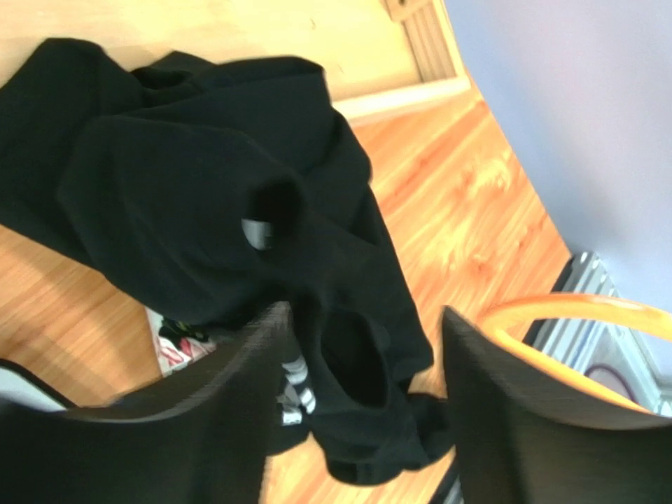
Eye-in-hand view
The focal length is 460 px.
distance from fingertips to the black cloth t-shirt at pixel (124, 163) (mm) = 152
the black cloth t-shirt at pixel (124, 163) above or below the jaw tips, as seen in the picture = above
